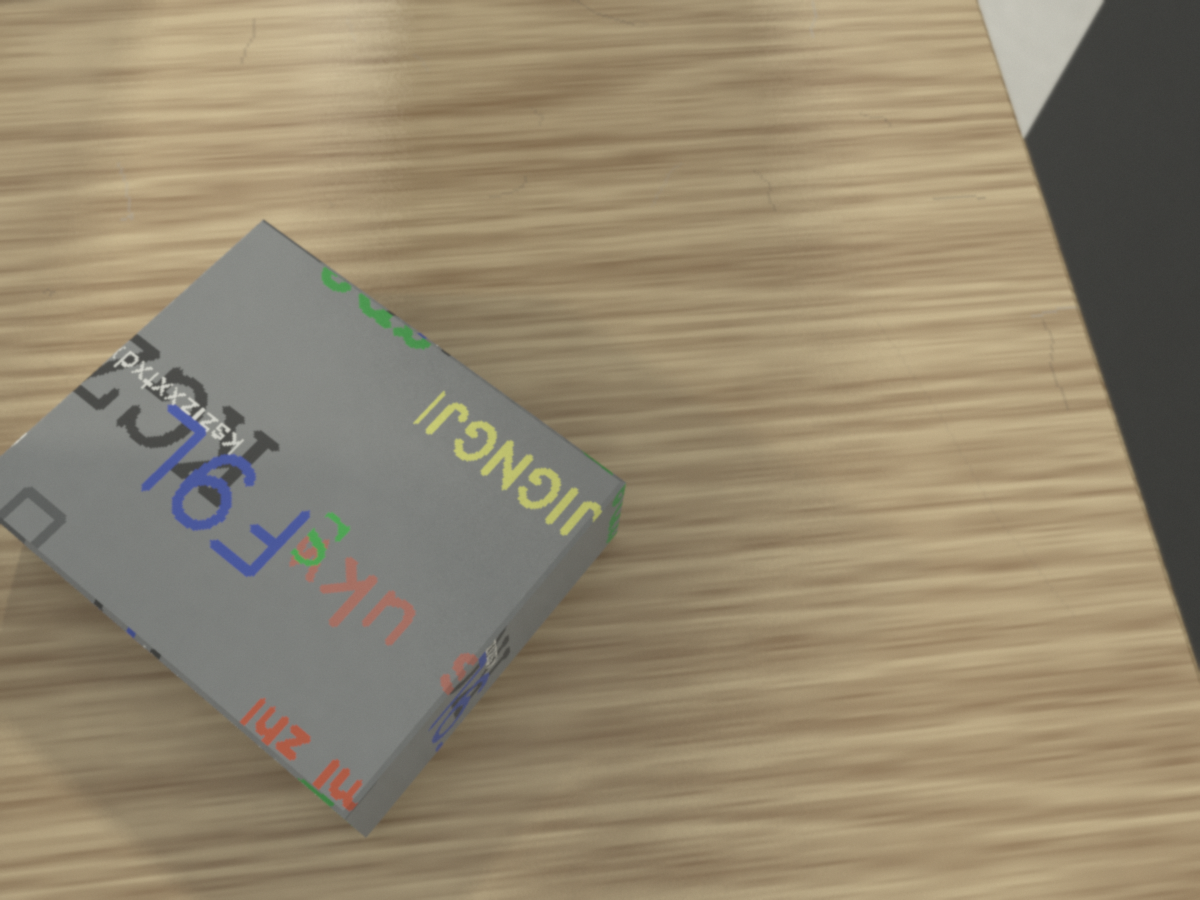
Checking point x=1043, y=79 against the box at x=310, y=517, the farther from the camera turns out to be point x=1043, y=79.
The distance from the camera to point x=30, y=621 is 22 centimetres.
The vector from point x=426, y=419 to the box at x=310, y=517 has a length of 3 centimetres.
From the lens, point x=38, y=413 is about 24 centimetres away.
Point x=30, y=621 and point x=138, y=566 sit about 4 centimetres from each other.
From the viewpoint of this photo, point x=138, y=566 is 20 centimetres away.
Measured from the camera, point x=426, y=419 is 21 centimetres away.
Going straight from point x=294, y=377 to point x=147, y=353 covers 3 centimetres.
